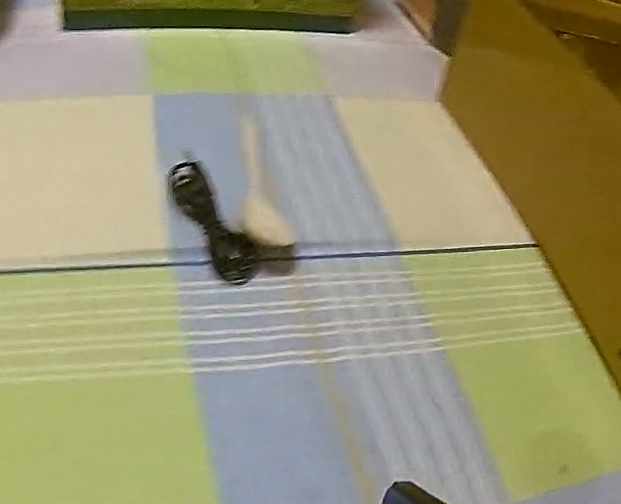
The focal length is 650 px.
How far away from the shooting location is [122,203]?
385 mm

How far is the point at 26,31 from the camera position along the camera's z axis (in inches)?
20.05

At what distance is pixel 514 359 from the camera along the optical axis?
1.211 ft

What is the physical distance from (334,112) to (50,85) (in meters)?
0.22

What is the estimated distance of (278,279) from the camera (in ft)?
1.21

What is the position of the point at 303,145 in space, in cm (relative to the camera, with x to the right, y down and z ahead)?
(-0.3, -7.6, 46.5)

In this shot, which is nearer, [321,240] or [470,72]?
[321,240]

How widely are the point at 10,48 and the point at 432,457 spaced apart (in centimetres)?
44.7

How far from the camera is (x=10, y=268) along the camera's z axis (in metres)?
0.33

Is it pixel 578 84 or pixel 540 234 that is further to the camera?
pixel 540 234

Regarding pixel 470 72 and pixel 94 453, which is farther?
pixel 470 72

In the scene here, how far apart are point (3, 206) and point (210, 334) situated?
0.498 feet

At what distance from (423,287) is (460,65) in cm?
22.3

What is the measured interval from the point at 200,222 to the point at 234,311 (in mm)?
64

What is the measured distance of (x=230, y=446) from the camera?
0.943 feet

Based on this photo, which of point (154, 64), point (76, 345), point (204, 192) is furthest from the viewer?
point (154, 64)

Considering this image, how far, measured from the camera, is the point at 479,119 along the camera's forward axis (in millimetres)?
503

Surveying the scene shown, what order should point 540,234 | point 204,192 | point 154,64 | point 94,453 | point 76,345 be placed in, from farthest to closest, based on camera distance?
point 154,64, point 540,234, point 204,192, point 76,345, point 94,453

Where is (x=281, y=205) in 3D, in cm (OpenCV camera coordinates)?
(-1.8, -2.9, 41.3)

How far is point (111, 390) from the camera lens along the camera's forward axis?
29.3 centimetres

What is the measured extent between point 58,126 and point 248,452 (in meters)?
0.27

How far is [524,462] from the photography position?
31.8 cm

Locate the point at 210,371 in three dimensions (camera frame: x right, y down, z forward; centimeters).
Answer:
(-4.9, 5.9, 31.4)
